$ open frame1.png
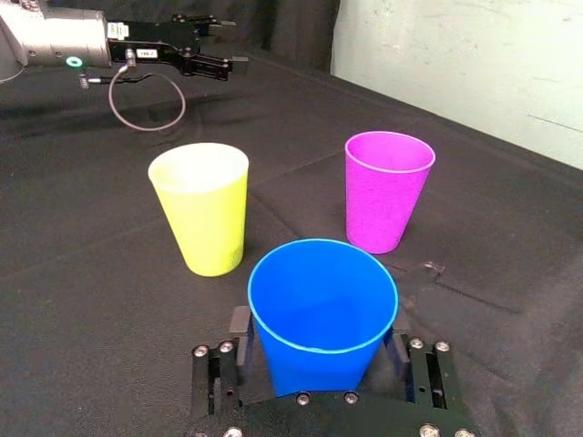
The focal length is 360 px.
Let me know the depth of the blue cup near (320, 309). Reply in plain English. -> It's about 20.0 centimeters away.
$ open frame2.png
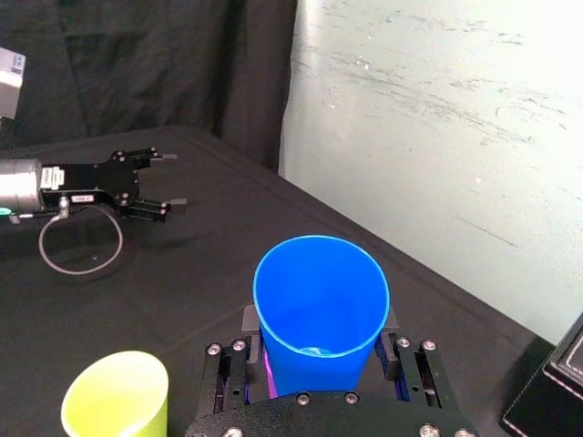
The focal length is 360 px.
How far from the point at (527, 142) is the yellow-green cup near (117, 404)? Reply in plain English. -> I get 67.2 centimeters.
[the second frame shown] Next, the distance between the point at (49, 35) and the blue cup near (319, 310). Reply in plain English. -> That's roughly 74.4 centimeters.
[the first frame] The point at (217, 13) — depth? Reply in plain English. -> The point at (217, 13) sits about 81.2 centimeters away.
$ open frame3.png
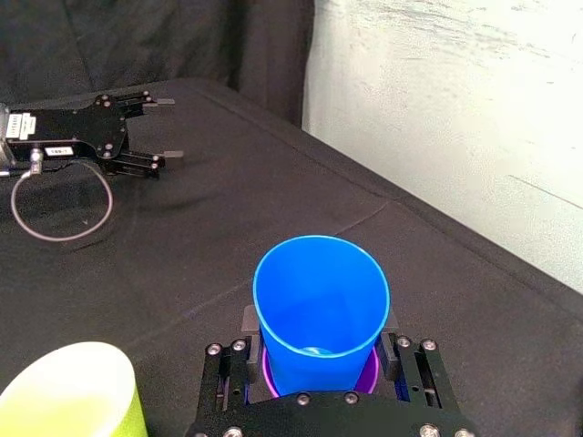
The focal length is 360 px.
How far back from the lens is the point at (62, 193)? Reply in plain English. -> Around 44.2 centimeters.
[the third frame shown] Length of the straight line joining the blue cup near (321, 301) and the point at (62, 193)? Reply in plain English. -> Roughly 39.9 centimeters.
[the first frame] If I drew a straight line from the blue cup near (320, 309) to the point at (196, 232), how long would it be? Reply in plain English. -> Around 9.4 centimeters, point to point.
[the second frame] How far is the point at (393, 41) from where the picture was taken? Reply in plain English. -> The point at (393, 41) sits about 72.6 centimeters away.
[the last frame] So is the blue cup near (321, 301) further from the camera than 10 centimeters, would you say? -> Yep
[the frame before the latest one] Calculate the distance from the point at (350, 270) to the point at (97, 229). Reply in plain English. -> That's roughly 45.0 centimeters.
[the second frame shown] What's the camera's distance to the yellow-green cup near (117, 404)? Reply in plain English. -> 26.8 centimeters.
